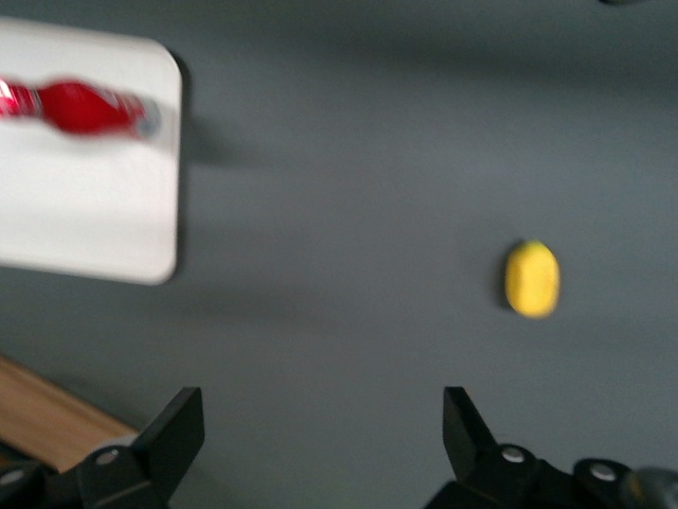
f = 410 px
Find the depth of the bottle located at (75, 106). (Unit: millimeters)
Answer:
Around 323 millimetres.
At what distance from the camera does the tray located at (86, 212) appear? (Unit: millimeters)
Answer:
Close to 468 millimetres.
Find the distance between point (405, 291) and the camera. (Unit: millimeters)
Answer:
It's 497 millimetres away.
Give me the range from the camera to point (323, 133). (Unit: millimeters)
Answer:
About 450 millimetres from the camera.
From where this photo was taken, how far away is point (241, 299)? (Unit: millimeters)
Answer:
It's roughly 499 millimetres from the lens.
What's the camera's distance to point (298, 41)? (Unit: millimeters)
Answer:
I'd estimate 427 millimetres.
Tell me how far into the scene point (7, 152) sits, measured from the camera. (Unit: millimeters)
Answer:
Around 451 millimetres.
